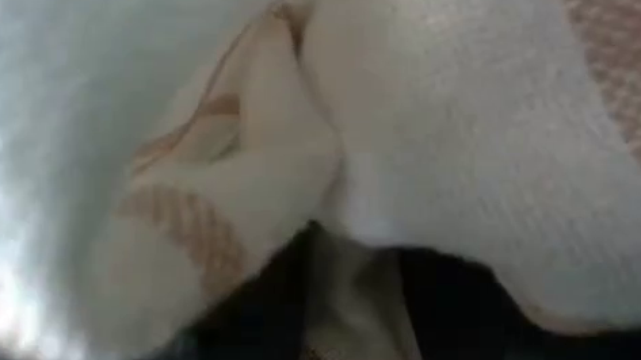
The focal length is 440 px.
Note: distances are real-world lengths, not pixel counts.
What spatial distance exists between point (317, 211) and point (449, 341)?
32 millimetres

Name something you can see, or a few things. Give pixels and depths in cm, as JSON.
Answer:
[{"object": "white red-grid towel", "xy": [346, 307], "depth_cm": 9.5}]

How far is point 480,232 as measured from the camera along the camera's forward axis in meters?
0.07

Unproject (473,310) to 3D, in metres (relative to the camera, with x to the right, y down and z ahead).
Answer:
(0.024, 0.020, 0.069)

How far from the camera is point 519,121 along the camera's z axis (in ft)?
0.20

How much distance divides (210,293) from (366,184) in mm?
31

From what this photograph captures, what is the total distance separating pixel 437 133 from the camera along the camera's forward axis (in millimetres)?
67

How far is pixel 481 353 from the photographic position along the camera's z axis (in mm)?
67

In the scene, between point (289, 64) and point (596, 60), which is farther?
point (289, 64)

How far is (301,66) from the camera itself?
0.09m

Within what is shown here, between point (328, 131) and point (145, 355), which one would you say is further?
point (328, 131)

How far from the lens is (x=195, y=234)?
2.40 inches

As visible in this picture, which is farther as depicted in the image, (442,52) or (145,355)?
(442,52)

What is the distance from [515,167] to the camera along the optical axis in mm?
62

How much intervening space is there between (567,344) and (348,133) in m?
0.04

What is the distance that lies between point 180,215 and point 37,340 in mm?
27

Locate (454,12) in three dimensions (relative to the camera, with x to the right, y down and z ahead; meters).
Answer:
(0.019, -0.024, 0.061)

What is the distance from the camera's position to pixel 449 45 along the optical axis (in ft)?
0.21
